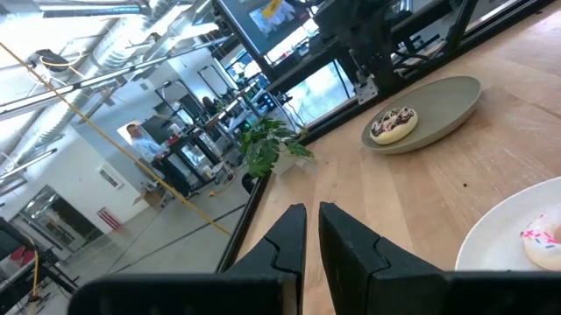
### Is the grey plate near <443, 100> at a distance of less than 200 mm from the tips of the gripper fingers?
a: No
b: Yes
a

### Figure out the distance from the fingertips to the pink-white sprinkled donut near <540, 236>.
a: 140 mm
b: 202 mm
b

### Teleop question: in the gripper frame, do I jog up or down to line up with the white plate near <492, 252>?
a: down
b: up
a

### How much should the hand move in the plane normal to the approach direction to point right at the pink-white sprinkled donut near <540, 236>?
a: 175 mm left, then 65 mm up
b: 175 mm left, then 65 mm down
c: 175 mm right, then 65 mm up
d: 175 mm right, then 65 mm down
d

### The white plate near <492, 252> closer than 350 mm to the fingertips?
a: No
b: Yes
b

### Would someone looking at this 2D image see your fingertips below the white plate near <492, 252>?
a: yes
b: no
b

